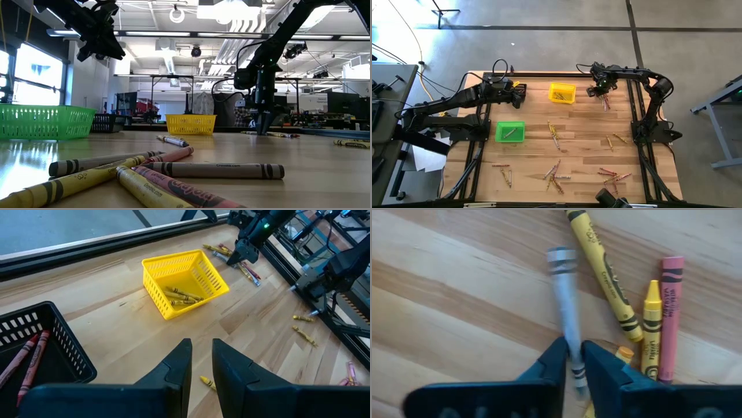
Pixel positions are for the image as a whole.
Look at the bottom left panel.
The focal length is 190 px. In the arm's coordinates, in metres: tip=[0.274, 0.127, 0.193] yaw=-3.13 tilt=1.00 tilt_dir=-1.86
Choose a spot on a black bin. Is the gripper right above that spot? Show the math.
Black bin: at (40, 348)
Going straight down, the gripper lands at: (132, 401)
Offset right in the image: about -0.129 m
Offset up in the image: about 0.051 m
Image right, in the arm's axes = (cos(yaw), sin(yaw)) = (cos(-3.13), sin(-3.13)) = (-1.000, -0.012)
Image up, in the arm's axes = (-sin(yaw), cos(yaw)) = (0.012, -1.000)
Move = offset right * image right + offset up * image up = -0.129 * (-1.000, -0.012) + 0.051 * (0.012, -1.000) = (0.130, -0.049) m
Target = tip + move = (0.274, 0.127) + (0.130, -0.049) = (0.404, 0.078) m
Distance to move = sqrt(0.130^2 + (-0.049)^2) = 0.139 m
Lined up (within 0.02 m)? 0.139 >= 0.02, so no
